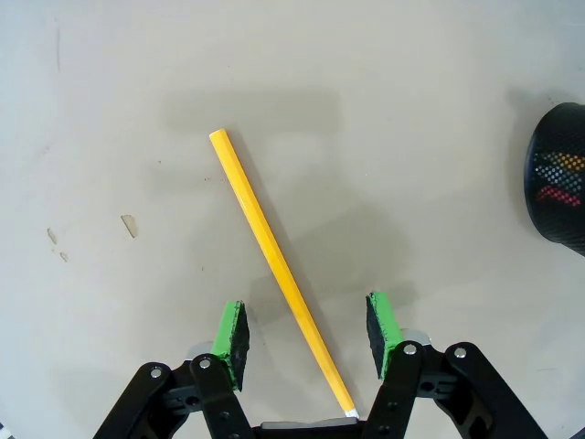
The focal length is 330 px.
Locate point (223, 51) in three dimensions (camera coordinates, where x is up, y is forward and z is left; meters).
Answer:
(0.076, 0.131, 0.030)

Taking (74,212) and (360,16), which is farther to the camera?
(74,212)

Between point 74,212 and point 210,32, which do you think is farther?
point 74,212

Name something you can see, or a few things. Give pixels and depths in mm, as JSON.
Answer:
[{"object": "yellow pencil", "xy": [271, 262], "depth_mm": 152}]

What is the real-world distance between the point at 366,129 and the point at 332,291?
7.9cm

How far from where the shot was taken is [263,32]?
12.8cm

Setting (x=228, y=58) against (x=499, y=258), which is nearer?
(x=228, y=58)

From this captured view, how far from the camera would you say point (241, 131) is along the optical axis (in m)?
0.141

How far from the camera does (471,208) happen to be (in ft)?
0.481

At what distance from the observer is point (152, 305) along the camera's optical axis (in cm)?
16.7

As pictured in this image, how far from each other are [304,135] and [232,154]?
3.2cm

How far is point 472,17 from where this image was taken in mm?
120

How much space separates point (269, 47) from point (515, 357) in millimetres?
232

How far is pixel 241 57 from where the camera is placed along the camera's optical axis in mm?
132

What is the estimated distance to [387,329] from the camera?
11.7 centimetres

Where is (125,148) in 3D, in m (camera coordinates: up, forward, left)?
(0.037, 0.144, 0.081)

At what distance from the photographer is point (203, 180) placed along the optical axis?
14.7 centimetres

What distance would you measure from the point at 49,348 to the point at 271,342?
0.169 metres
